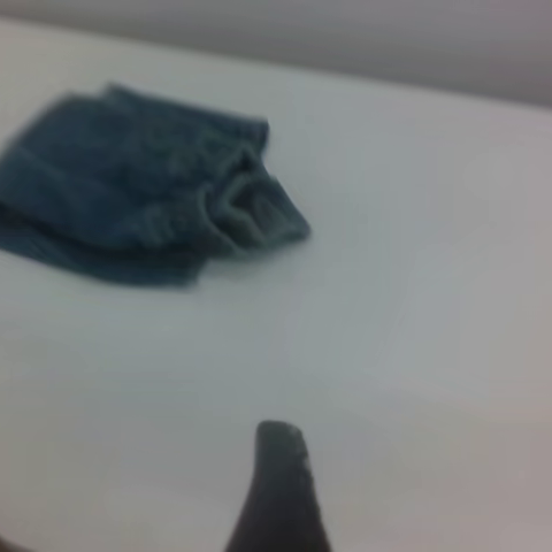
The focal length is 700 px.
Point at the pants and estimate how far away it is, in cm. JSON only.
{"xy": [114, 190], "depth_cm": 64.0}
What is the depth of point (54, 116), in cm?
74.9
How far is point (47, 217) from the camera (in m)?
0.63
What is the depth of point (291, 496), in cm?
9.8
